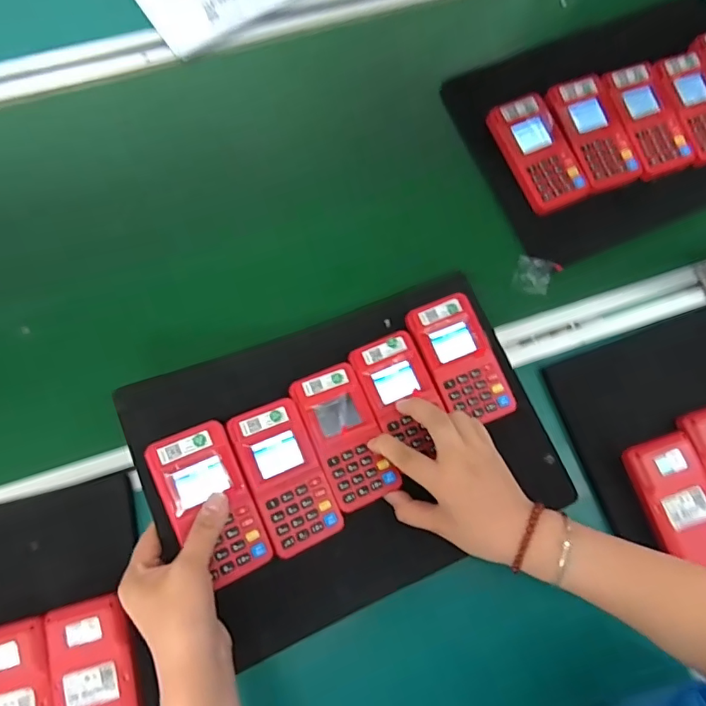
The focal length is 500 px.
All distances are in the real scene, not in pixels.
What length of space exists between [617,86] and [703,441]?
1.251ft

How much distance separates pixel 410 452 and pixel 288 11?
51.2 centimetres

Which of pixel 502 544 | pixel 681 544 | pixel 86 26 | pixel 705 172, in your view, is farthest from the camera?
pixel 86 26

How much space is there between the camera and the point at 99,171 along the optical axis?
21.69 inches

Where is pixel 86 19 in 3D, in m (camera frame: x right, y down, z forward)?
(-0.355, -0.443, 0.687)

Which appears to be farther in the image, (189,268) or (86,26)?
(86,26)

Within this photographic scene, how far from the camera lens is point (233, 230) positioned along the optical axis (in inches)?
24.09

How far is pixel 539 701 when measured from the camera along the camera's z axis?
0.404 m

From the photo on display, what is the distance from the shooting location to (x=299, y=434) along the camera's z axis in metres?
0.433

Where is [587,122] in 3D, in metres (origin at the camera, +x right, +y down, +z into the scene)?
(0.250, -0.245, 0.533)

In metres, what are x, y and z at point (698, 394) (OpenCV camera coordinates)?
(0.375, 0.046, 0.533)

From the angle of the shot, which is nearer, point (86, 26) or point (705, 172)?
point (705, 172)

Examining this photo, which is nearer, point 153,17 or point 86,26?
point 153,17

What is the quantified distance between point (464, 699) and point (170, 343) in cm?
46.5

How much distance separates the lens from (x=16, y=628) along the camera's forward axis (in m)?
0.401

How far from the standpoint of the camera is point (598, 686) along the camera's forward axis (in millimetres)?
390

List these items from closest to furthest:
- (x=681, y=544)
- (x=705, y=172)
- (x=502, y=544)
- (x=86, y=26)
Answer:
(x=502, y=544)
(x=681, y=544)
(x=705, y=172)
(x=86, y=26)

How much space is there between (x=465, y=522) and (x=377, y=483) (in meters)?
0.084

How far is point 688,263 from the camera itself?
53.4 centimetres

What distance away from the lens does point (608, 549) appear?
0.348 m

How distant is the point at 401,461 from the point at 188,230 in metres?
0.369

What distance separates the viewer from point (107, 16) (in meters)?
0.698

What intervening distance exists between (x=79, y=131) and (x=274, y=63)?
222 mm
